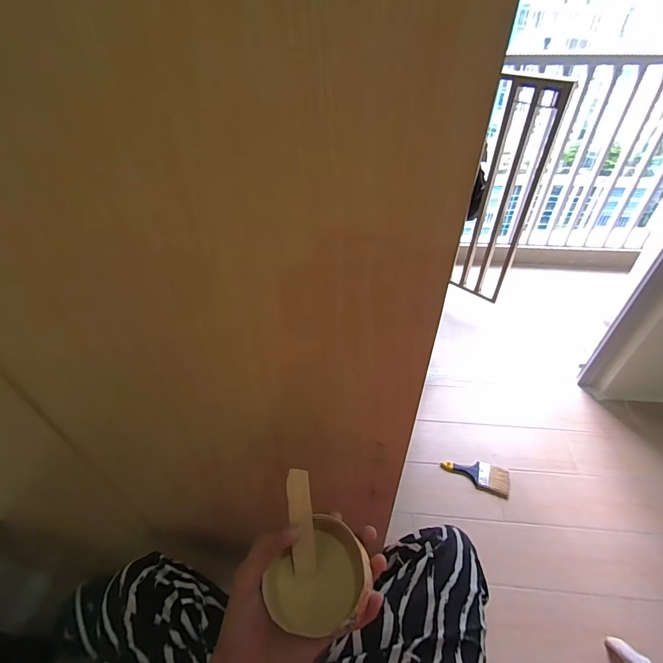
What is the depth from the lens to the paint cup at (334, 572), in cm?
32.1
